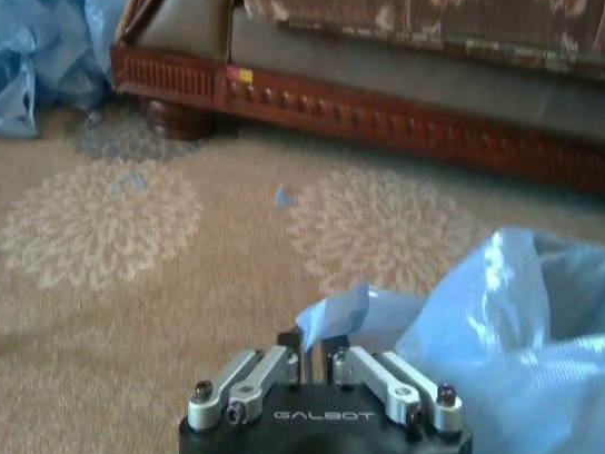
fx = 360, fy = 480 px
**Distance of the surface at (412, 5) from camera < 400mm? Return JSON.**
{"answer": false}

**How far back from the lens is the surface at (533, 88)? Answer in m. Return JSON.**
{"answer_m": 0.746}

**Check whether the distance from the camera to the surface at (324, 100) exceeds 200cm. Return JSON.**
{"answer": false}

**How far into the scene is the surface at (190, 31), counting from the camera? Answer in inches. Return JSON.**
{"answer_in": 30.0}

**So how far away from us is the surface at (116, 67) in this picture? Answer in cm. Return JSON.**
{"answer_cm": 80.0}

